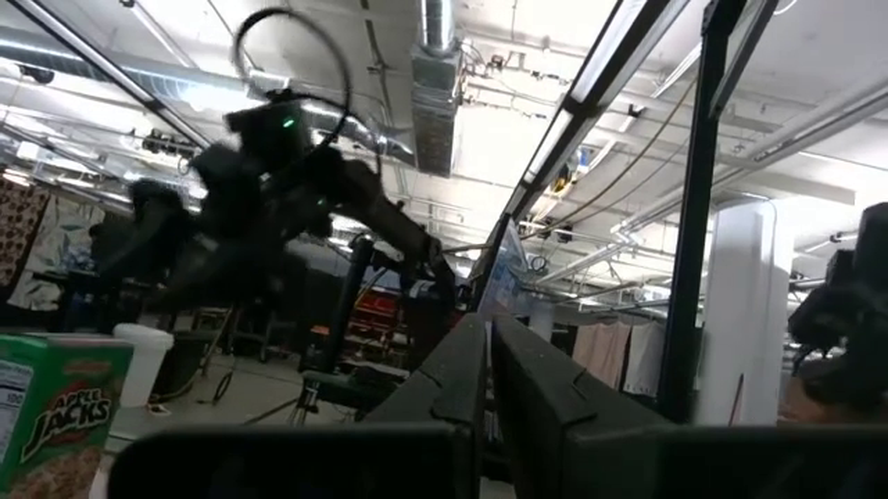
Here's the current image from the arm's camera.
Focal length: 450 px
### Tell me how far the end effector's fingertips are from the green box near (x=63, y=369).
345 mm

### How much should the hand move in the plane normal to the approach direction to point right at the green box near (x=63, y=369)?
277 mm left, 125 mm down

